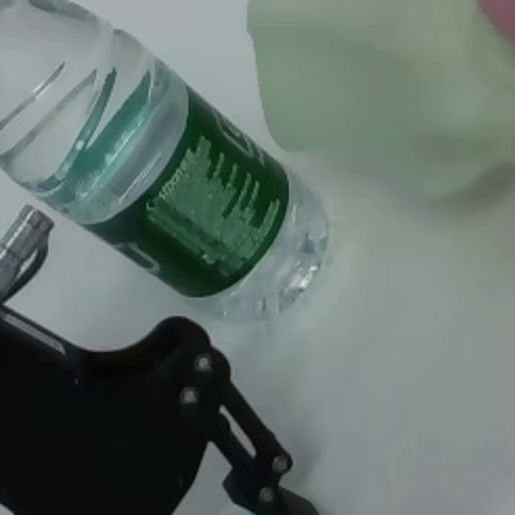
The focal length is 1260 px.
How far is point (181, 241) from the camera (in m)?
0.41
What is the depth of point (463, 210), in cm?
42.1
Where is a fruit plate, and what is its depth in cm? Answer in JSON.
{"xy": [384, 65], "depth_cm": 45.5}
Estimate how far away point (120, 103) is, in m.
0.39
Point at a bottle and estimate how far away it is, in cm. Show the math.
Position in the image: (80, 114)
Endpoints: (32, 192), (149, 52)
Apparent span = √((149 − 32)² + (192 − 52)²) = 182 px
Physical span ≈ 5.7 cm
Distance from the camera = focal length × physical span / apparent span = 1260 × 5.7 / 182 = 39.5 cm
